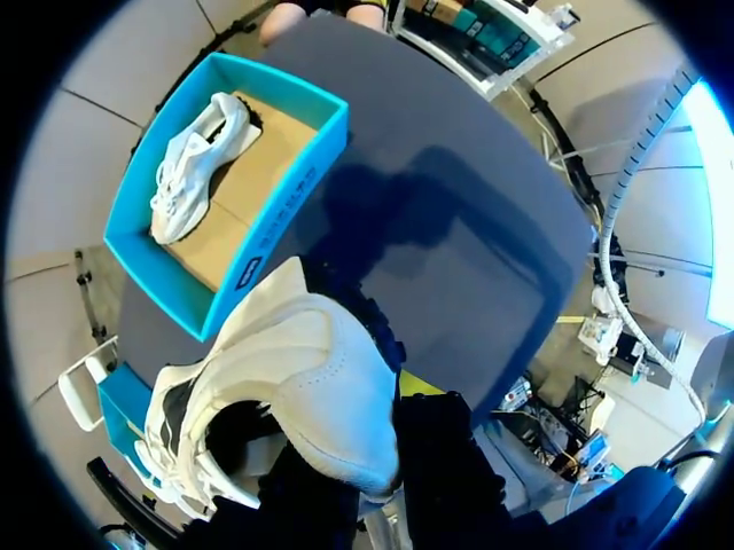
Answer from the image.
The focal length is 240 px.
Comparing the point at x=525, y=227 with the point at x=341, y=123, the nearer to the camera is the point at x=341, y=123.
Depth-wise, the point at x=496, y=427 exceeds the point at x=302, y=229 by 467 millimetres.
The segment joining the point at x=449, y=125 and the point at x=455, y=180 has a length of 121 millimetres.
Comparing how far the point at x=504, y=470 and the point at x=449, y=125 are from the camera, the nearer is the point at x=449, y=125.
